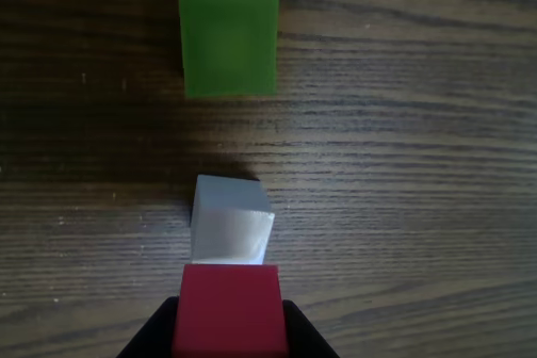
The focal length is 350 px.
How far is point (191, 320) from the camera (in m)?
0.08
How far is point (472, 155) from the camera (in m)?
0.15
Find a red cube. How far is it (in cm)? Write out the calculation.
Position in the image: (230, 350)
Edges: (176, 323), (283, 323)
Apparent size = 283 − 176 = 107 px
Physical size ≈ 2.5 cm
Distance from the camera = focal length × physical size / apparent size = 350 × 2.5 / 107 = 8.2 cm
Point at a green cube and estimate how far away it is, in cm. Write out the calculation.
Position in the image: (228, 27)
Edges: (182, 49), (275, 49)
Apparent size = 275 − 182 = 93 px
Physical size ≈ 2.5 cm
Distance from the camera = focal length × physical size / apparent size = 350 × 2.5 / 93 = 9.4 cm
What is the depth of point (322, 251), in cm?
16.0
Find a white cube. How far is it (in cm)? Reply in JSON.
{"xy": [233, 217], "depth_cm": 11.6}
